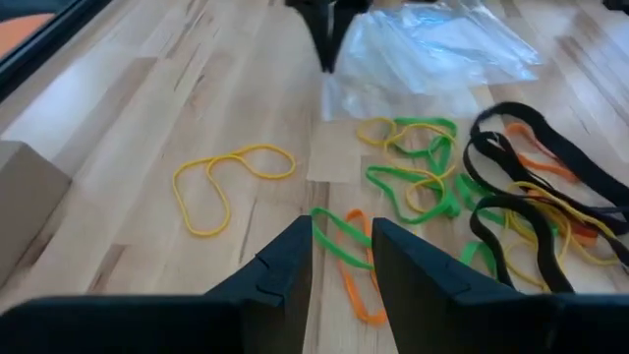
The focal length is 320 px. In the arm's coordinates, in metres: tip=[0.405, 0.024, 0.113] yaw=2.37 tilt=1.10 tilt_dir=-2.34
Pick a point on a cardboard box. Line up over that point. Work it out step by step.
Cardboard box: at (33, 182)
Where the gripper would land: (337, 333)
Offset right in the image ≈ -0.208 m
Offset up in the image ≈ 0.088 m
Image right, in the arm's axes = (cos(yaw), sin(yaw)) = (cos(2.37), sin(2.37)) = (-0.717, 0.697)
Image up, in the arm's axes = (-sin(yaw), cos(yaw)) = (-0.697, -0.717)
Move = offset right × image right + offset up × image up = -0.208 × (-0.717, 0.697) + 0.088 × (-0.697, -0.717) = (0.088, -0.208) m
Goal = tip + move = (0.405, 0.024) + (0.088, -0.208) = (0.493, -0.184) m
Distance to move = √(0.088² + (-0.208)²) = 0.226 m
Lined up before moving (within 0.02 m)? 0.226 ≥ 0.02, so no
